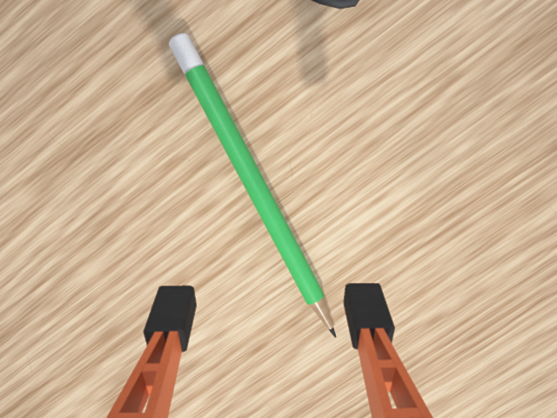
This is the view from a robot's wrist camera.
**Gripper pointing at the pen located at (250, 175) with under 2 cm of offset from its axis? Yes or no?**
yes

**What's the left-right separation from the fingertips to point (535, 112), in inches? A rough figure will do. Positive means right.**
4

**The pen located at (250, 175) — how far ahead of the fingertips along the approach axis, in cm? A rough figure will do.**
7

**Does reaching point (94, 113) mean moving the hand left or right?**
left

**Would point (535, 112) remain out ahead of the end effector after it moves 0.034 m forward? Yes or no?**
yes

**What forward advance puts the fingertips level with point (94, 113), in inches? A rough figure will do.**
4

